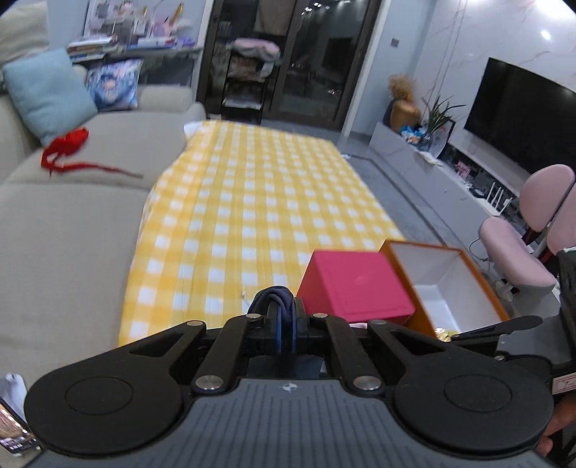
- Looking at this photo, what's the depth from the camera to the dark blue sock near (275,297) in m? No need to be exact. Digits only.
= 0.14
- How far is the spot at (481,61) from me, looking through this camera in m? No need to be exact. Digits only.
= 1.38
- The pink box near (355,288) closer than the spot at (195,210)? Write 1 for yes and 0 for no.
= 1
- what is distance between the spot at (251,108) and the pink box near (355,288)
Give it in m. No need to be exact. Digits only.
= 2.47
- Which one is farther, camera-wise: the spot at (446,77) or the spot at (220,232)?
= spot at (446,77)
